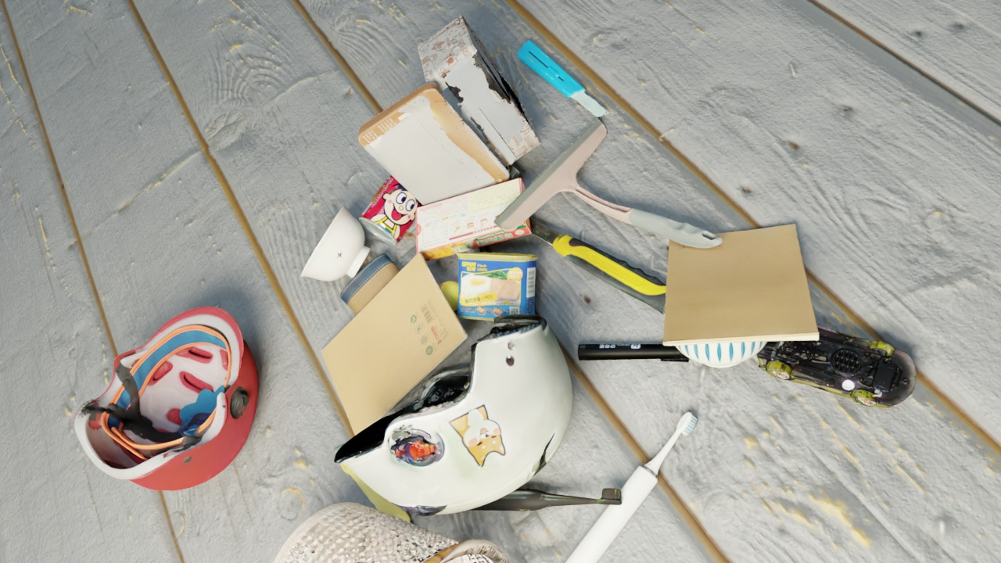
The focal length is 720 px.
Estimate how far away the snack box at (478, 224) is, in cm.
96.1
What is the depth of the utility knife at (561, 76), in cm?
105.9
